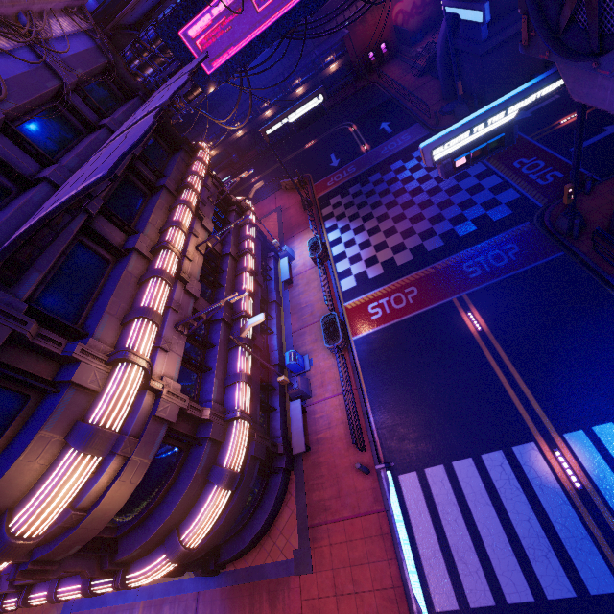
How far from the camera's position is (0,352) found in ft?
22.0

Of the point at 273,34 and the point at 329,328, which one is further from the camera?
the point at 273,34

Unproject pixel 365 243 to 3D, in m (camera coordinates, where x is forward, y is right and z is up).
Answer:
(20.95, 3.96, 4.35)

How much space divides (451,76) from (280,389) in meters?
27.5

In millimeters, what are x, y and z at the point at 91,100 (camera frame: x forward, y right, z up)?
(13547, -9504, 9123)

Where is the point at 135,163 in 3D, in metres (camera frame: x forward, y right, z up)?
(13.99, -7.81, 6.54)

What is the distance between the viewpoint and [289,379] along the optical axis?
15.8m

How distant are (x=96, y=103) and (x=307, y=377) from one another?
15641mm

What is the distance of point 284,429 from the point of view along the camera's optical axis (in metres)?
15.1

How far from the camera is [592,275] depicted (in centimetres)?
1263

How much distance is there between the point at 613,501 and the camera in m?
8.88

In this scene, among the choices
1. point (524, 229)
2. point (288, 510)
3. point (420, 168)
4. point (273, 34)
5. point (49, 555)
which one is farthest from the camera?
point (420, 168)

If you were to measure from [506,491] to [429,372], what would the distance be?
4.88 m

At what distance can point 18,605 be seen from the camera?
1112 cm

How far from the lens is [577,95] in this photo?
27.6 ft

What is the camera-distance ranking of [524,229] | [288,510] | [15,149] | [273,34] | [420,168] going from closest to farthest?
1. [15,149]
2. [288,510]
3. [524,229]
4. [273,34]
5. [420,168]

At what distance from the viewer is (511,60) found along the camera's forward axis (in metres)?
21.1

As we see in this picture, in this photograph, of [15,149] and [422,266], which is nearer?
[15,149]

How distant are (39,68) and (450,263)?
18914 mm

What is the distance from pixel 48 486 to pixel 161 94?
12.1 m

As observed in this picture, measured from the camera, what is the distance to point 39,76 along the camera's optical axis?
10516 mm

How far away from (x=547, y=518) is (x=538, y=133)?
20.6 m

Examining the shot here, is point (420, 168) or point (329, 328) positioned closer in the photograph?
point (329, 328)
